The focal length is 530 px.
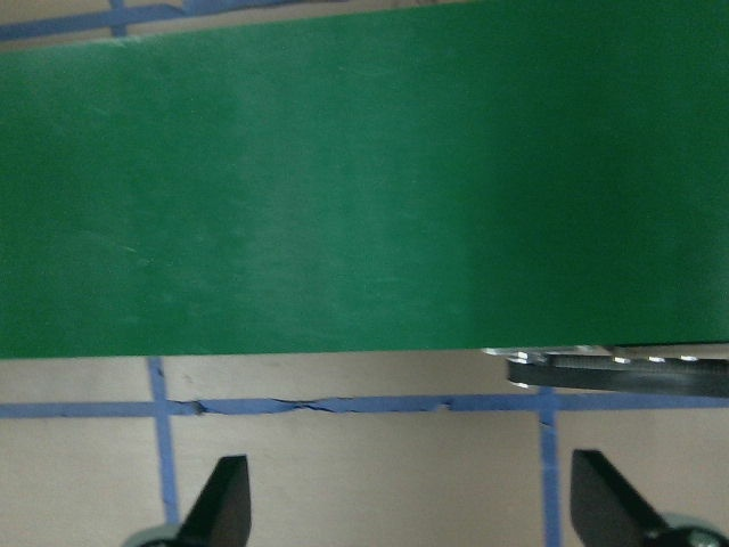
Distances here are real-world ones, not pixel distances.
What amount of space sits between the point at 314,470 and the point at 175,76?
241mm

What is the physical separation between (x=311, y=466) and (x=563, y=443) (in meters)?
0.155

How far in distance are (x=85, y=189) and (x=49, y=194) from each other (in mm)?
20

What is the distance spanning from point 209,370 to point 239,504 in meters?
0.213

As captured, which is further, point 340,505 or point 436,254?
point 340,505

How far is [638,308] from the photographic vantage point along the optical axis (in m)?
0.229

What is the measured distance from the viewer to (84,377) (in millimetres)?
349

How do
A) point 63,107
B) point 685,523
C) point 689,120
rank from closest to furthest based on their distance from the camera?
point 689,120 → point 63,107 → point 685,523

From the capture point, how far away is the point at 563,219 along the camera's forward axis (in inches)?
9.10

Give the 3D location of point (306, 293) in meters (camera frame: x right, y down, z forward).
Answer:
(-0.029, 0.010, 0.248)

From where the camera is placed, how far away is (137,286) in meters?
0.258

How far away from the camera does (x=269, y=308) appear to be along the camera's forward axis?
250 mm

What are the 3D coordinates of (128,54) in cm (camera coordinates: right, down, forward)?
(-11.3, -10.3, 24.7)

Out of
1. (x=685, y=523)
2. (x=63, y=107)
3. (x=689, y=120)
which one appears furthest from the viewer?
(x=685, y=523)

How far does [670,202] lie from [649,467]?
171 millimetres

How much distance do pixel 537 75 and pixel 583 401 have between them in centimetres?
18.8

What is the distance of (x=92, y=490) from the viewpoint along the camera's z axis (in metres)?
0.358

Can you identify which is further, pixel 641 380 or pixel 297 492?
pixel 297 492

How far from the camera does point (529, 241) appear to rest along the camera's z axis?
9.19 inches

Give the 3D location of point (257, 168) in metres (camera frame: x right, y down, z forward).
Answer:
(-0.052, -0.049, 0.246)

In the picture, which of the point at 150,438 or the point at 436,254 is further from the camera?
the point at 150,438

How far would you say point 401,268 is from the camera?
241mm

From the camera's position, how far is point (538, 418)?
1.029 feet
